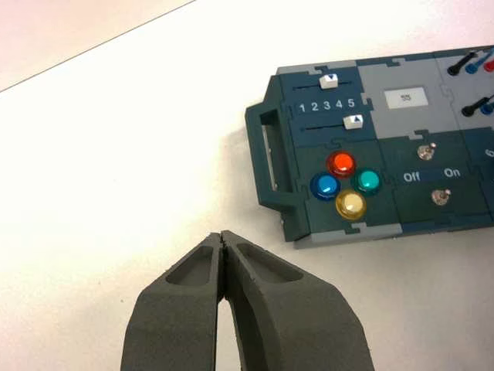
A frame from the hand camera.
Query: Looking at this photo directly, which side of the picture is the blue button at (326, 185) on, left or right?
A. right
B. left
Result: A.
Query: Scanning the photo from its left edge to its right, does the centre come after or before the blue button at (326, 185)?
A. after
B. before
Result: B.
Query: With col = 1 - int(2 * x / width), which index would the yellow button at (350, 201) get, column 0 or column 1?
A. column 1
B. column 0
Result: B.
